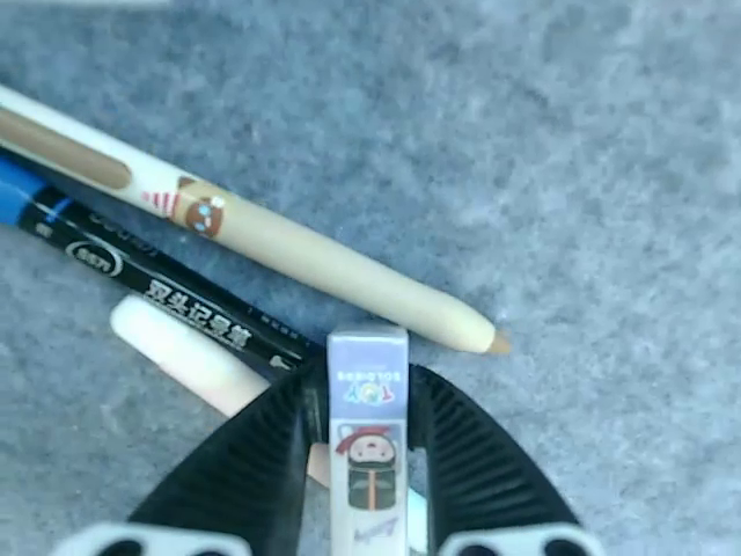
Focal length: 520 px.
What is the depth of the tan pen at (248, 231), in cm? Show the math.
True size ~ 1.1 cm
Endpoints: (239, 252), (260, 206)
Size in the image = sqrt((260 - 239)**2 + (252 - 206)**2) = 51 px
Distance = focal length * true size / size in the image = 520 * 1.1 / 51 = 11.2 cm
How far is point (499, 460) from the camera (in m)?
0.094
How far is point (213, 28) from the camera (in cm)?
10.5
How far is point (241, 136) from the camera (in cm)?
11.3
